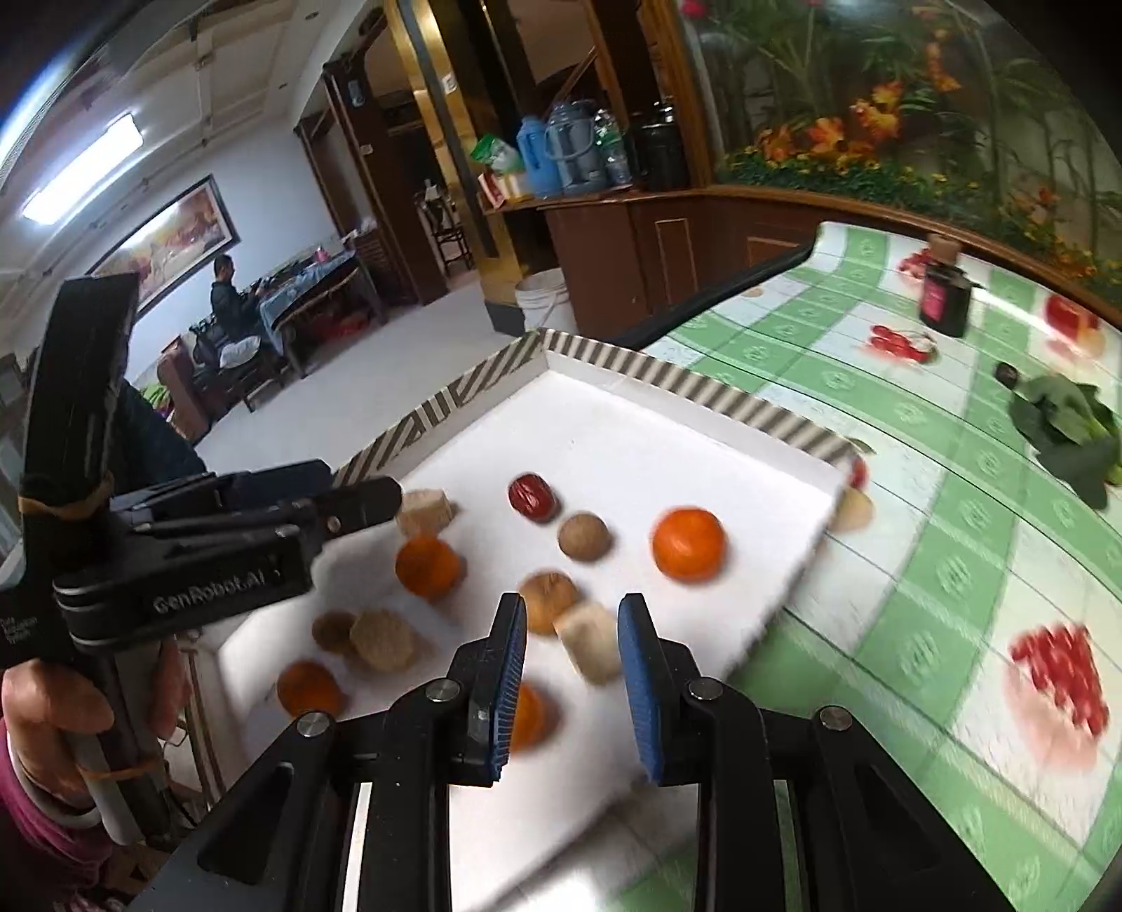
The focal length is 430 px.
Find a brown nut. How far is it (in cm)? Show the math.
Location: (584, 536)
Edge pixels: (569, 517), (599, 559)
Apparent size = √((599 - 569)² + (559 - 517)²) = 52 px
Physical size ≈ 2.4 cm
Depth = focal length · physical size / apparent size = 430 · 2.4 / 52 = 19.8 cm
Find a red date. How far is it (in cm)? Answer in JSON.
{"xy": [534, 497], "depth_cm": 21.6}
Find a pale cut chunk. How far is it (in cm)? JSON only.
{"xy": [593, 642], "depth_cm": 14.8}
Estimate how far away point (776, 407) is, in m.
0.192
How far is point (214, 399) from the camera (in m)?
3.080
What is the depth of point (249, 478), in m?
0.163
